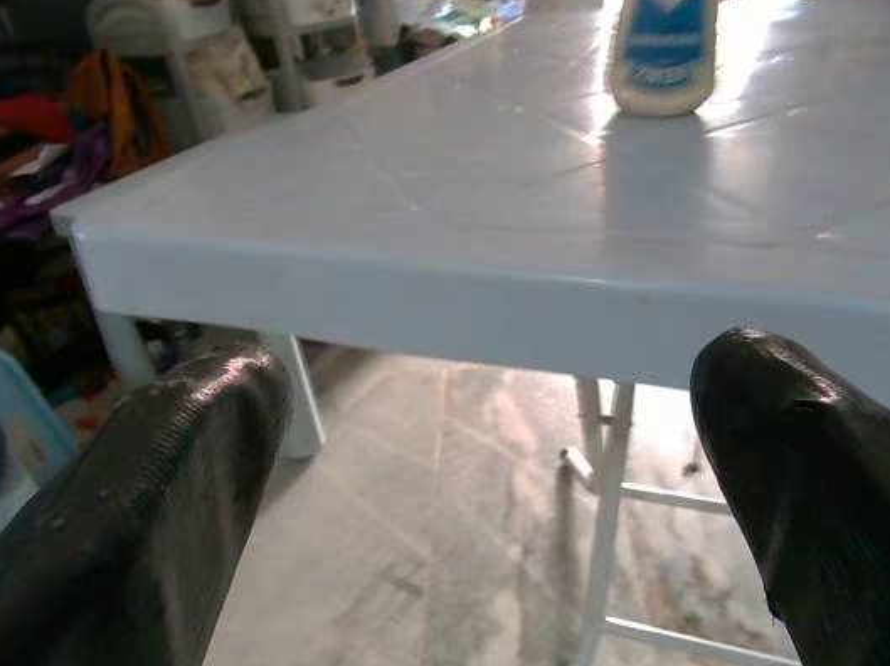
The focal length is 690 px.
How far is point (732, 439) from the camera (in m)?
0.091
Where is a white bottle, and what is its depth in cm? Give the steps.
Location: (667, 29)
Opposite edges: (618, 24), (715, 30)
Size in the image = sqrt((715 - 618)**2 + (30 - 24)**2) = 97 px
Real size ~ 5.0 cm
Distance = focal length * real size / size in the image = 690 * 5.0 / 97 = 35.6 cm
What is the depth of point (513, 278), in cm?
23.8
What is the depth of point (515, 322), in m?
0.242
